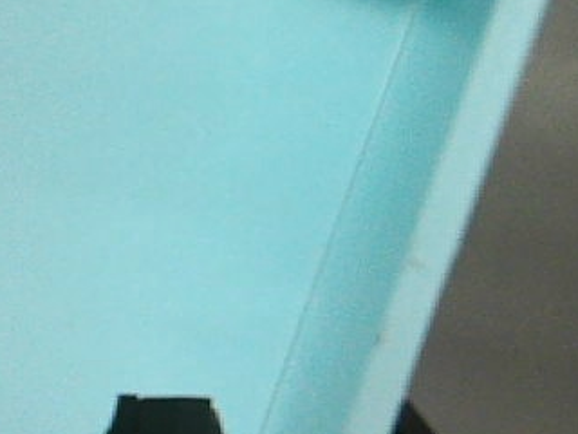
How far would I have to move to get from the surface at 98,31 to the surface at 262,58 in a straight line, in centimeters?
3.7 centimeters
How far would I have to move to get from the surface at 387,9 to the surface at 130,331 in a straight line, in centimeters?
9.1 centimeters
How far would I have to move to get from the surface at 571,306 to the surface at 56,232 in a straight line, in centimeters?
112.3 centimeters
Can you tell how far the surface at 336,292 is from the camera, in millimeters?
164 millimeters
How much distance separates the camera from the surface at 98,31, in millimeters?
196 millimeters
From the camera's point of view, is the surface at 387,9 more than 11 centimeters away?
yes
